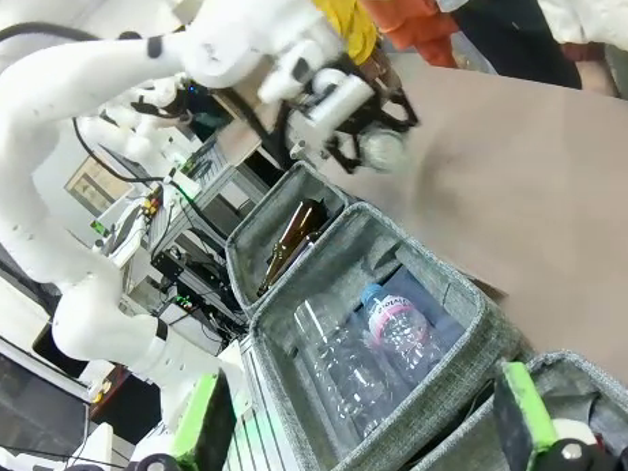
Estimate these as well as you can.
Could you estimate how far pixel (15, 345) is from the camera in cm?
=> 304.7
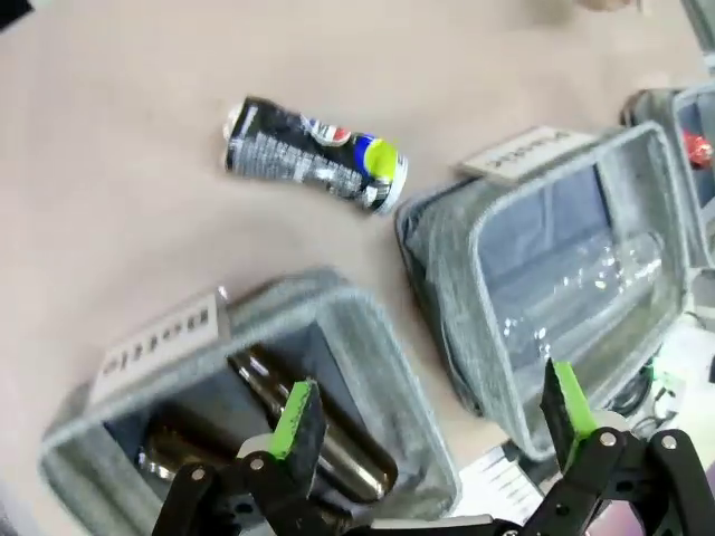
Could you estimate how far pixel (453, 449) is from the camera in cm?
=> 38.5
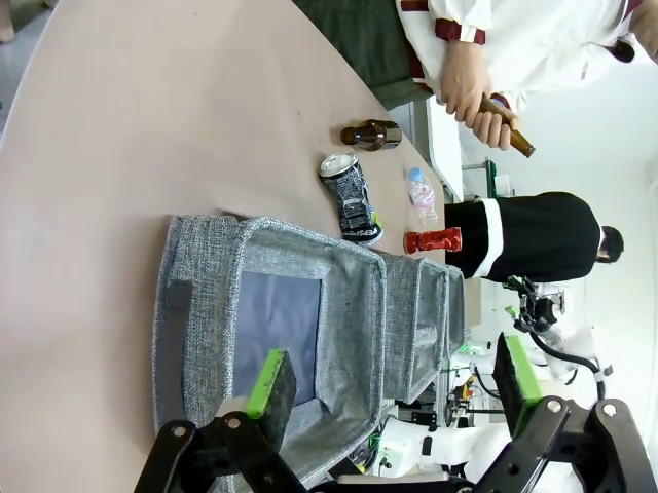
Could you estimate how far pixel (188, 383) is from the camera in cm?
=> 24.3
